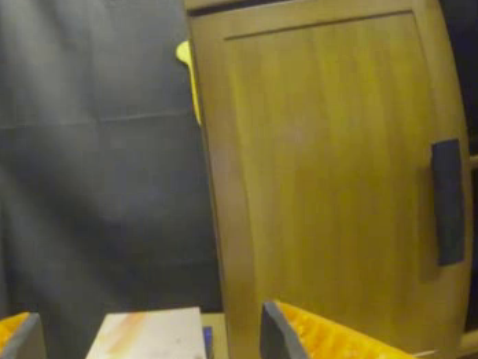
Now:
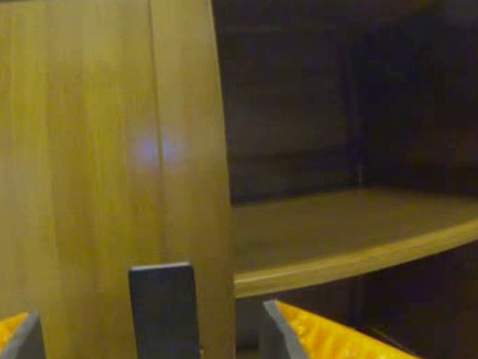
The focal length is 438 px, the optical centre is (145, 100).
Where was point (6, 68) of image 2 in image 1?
[354, 58]
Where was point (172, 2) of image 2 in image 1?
[426, 20]
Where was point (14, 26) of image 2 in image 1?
[354, 37]
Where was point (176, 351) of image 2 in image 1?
[452, 190]
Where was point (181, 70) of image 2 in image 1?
[435, 54]
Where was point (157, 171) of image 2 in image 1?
[430, 105]
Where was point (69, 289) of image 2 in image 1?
[393, 171]
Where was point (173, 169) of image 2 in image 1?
[437, 103]
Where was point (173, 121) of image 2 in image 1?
[435, 80]
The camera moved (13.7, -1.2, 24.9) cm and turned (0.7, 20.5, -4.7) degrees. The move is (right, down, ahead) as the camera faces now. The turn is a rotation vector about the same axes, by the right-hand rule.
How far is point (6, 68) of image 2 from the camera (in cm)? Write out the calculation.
In image 1: (354, 58)
Lens distortion: too large to triangulate
Estimated depth: about 23.1 cm
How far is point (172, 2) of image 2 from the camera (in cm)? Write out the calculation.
In image 1: (426, 20)
Lens distortion: too large to triangulate
Estimated depth: about 24.0 cm
